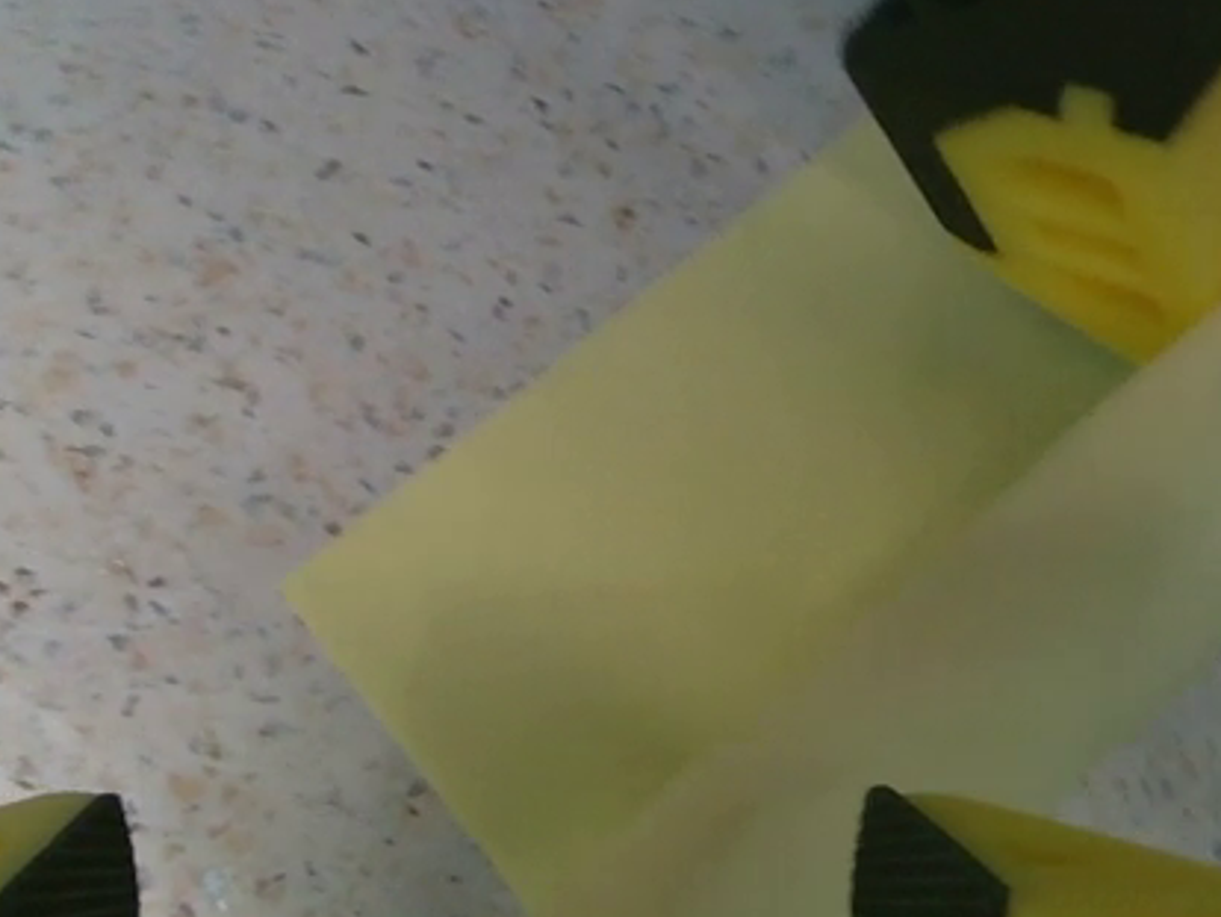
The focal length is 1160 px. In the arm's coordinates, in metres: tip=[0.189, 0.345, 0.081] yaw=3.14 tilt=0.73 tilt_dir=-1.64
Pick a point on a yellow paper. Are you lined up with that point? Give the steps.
Yellow paper: pixel (833, 529)
Going straight down, the gripper lands at: (468, 806)
Offset right in the picture ≈ 0.055 m
Offset up in the picture ≈ 0.038 m
Picture right, in the arm's axes = (cos(yaw), sin(yaw)) = (cos(3.14), sin(3.14)) = (-1.000, 0.002)
Picture up, in the arm's axes = (-sin(yaw), cos(yaw)) = (-0.002, -1.000)
Move = offset right × picture right + offset up × picture up = 0.055 × (-1.000, 0.002) + 0.038 × (-0.002, -1.000) = (-0.055, -0.038) m
New position = tip + move = (0.189, 0.345) + (-0.055, -0.038) = (0.134, 0.307) m
Length of the move = √((-0.055)² + (-0.038)²) = 0.067 m
Lined up (within 0.02 m)? 0.067 ≥ 0.02, so no
